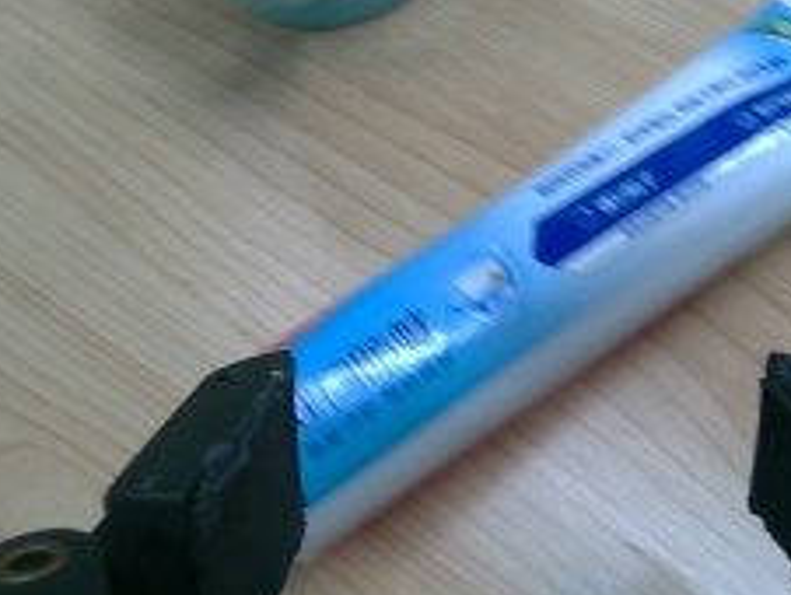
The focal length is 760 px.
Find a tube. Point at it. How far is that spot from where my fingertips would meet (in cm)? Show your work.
Where the fingertips would meet: pixel (520, 404), depth ≈ 11.2 cm
Tube: pixel (628, 218), depth ≈ 15.1 cm
Forward = object depth − fingertip depth = 15.1 − 11.2 = 3.9 cm
Right of the fingertips ≈ 2.4 cm
Down from the fingertips ≈ -3.4 cm
Distance = √(forward² + right² + down²) = √(3.9² + 2.4² + (-3.4)²) = 5.7 cm
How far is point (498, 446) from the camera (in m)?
0.162
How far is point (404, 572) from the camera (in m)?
0.152
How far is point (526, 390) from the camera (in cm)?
14.6
